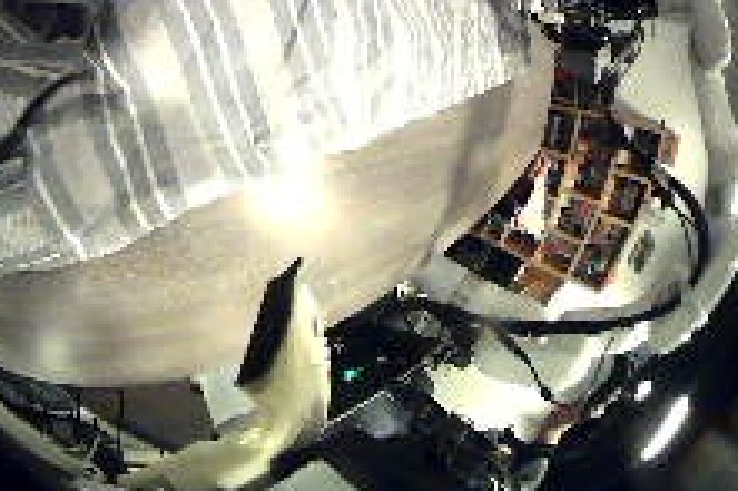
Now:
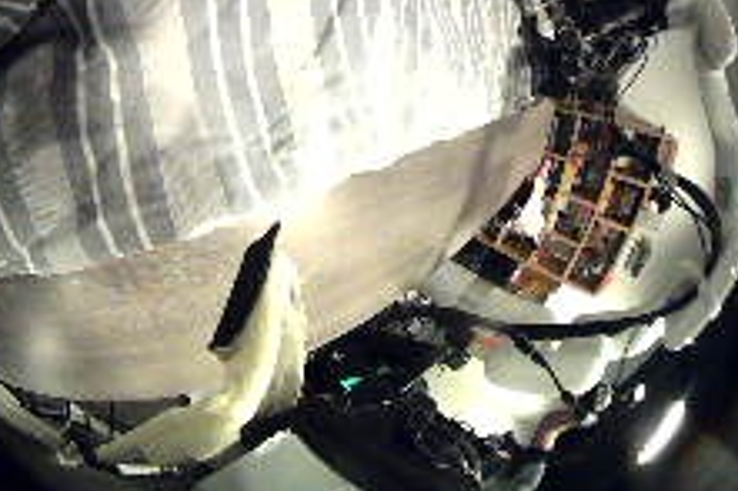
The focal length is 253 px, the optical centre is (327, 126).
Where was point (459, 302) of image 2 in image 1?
[454, 298]
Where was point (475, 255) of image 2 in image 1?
[476, 253]
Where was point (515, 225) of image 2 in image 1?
[517, 223]
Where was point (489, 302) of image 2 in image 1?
[483, 298]
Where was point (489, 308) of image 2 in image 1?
[481, 300]
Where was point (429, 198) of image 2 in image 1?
[414, 194]
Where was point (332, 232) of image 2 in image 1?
[325, 221]
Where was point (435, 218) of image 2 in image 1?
[422, 212]
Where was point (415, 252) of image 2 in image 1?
[405, 243]
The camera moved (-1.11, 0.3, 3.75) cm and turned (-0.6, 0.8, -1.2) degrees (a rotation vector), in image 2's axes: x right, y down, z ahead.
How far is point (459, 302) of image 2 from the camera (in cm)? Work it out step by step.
Same point in image 1: (454, 298)
Lens distortion: too large to triangulate
Estimated depth ≈ 37.6 cm
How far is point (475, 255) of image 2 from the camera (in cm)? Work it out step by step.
Same point in image 1: (476, 253)
Lens distortion: too large to triangulate
Estimated depth ≈ 185.4 cm
